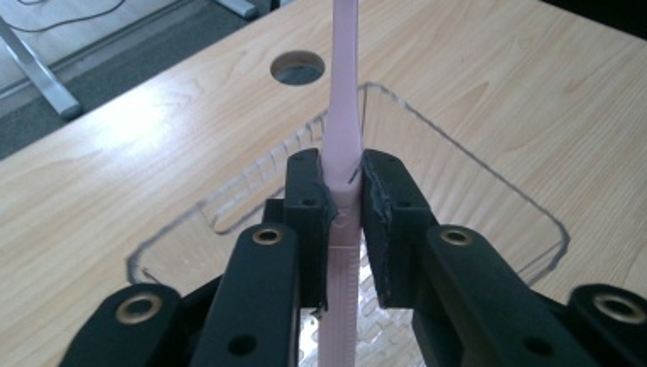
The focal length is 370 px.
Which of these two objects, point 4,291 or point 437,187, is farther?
point 4,291

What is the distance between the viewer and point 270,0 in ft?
4.918

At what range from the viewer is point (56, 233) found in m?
0.237

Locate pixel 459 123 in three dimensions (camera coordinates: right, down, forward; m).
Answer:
(0.106, -0.047, 0.291)

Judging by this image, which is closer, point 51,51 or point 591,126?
point 591,126

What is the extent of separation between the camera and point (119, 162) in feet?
0.886

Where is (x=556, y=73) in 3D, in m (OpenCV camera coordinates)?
(0.202, -0.095, 0.323)

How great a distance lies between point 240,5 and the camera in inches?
56.92

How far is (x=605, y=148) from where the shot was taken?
0.902ft

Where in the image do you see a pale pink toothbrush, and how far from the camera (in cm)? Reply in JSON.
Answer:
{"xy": [343, 111], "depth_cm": 10.6}

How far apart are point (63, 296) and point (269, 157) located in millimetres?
177

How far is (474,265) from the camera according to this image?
6.7cm

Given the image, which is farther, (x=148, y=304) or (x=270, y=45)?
(x=270, y=45)

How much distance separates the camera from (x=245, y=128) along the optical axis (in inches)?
11.36

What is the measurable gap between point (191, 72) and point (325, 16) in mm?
147

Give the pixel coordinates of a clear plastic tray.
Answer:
[503, 182]

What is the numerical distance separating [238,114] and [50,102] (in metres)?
1.163

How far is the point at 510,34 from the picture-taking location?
0.356 m

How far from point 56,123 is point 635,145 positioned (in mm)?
1364
